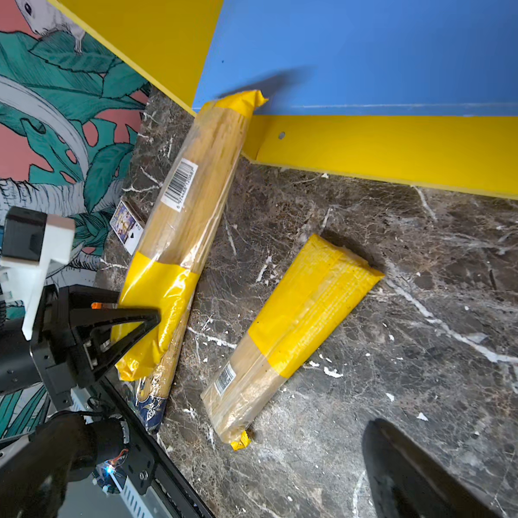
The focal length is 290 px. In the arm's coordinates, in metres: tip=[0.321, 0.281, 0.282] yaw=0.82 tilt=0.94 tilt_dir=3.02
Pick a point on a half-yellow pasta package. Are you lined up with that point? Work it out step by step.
Half-yellow pasta package: at (176, 240)
Spot straight below the gripper: (382, 373)
Gap right in the picture: about -0.114 m
Gap up in the picture: about 0.107 m
Picture right, in the arm's axes = (cos(yaw), sin(yaw)) = (cos(0.82), sin(0.82)) = (0.682, 0.731)
Picture up, in the arm's axes = (-sin(yaw), cos(yaw)) = (-0.731, 0.682)
Move = gap right * picture right + gap up * picture up = -0.114 * (0.682, 0.731) + 0.107 * (-0.731, 0.682) = (-0.156, -0.010) m
New position = tip + move = (0.321, 0.281) + (-0.156, -0.010) = (0.165, 0.271) m
Length of the move = sqrt((-0.156)^2 + (-0.010)^2) = 0.156 m
Lined up (within 0.02 m)? 0.156 >= 0.02, so no
